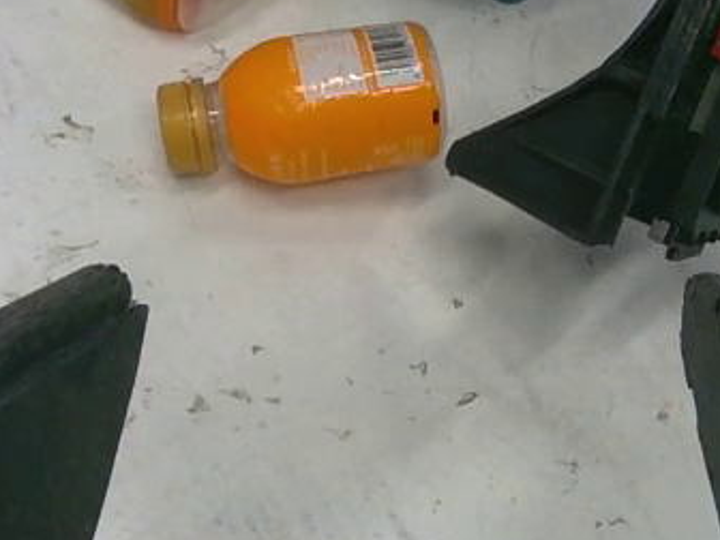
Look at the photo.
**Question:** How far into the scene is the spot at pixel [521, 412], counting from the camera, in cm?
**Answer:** 40.8 centimetres

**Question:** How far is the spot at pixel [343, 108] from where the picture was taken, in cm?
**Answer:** 37.7 centimetres

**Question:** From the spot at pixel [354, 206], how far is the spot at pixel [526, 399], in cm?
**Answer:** 11.7 centimetres

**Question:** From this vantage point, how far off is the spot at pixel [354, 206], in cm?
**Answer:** 43.2 centimetres

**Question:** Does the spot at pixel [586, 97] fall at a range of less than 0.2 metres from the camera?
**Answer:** No

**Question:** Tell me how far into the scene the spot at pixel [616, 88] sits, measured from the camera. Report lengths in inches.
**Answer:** 13.0 inches

